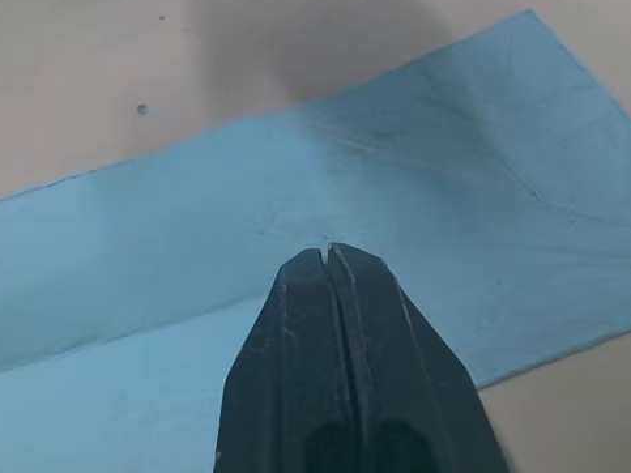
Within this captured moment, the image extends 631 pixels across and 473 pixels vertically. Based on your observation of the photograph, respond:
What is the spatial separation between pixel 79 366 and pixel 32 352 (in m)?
0.01

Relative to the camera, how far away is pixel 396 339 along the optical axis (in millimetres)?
68

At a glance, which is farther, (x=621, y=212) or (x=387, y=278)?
(x=621, y=212)

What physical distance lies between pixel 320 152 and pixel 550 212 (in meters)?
0.06

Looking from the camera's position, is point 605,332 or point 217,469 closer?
point 217,469

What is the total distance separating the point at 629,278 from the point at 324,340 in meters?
0.07

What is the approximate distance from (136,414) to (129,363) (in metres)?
0.01

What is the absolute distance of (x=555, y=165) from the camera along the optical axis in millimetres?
121

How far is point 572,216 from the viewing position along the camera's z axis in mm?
114

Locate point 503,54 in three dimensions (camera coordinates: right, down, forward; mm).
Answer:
(53, -51, 143)

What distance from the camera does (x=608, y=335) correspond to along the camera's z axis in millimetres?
100

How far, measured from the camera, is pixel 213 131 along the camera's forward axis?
146 mm

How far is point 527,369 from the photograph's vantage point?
100 mm

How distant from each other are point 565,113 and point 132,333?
0.387 feet

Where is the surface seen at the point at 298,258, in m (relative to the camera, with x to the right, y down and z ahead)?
(-0.003, 0.004, 0.089)

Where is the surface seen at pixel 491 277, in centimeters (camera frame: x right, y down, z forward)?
(3.7, 0.9, 11.1)

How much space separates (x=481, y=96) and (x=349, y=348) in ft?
0.31

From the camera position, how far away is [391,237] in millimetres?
119

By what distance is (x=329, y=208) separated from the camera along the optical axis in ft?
0.41

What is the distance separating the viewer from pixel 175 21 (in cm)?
18.7

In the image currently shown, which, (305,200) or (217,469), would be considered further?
(305,200)
